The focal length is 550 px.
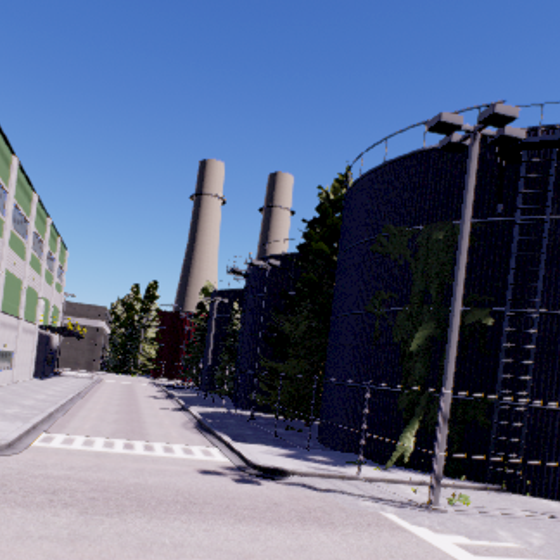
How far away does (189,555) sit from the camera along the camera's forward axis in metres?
8.41

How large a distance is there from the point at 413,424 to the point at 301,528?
362 inches

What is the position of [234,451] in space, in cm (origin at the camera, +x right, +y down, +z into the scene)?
(-171, 641, 1956)

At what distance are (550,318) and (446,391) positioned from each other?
6727 mm

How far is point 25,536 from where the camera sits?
8235 millimetres

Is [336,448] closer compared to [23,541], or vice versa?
[23,541]

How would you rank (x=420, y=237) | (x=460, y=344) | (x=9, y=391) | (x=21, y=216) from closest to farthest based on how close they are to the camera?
(x=460, y=344)
(x=420, y=237)
(x=9, y=391)
(x=21, y=216)

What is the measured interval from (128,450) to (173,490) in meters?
5.58

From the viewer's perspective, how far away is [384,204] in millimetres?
23860

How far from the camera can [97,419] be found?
25527 millimetres

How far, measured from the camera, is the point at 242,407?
142 ft

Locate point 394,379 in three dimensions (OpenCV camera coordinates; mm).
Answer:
(4346, 3957, 21316)

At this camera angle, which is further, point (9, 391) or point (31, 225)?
point (31, 225)

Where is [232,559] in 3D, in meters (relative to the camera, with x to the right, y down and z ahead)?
(-0.79, 4.65, 8.53)

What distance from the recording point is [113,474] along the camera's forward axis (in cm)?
1375

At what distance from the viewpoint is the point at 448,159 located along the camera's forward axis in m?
21.9

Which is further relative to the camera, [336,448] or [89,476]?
[336,448]

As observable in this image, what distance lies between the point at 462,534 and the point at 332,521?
2.94 metres

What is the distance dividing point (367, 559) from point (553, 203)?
14.5 meters

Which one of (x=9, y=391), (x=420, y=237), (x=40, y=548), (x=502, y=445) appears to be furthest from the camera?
(x=9, y=391)

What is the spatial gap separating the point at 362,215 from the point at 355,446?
395 inches

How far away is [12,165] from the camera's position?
35700mm

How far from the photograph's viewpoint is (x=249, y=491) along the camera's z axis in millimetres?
13792
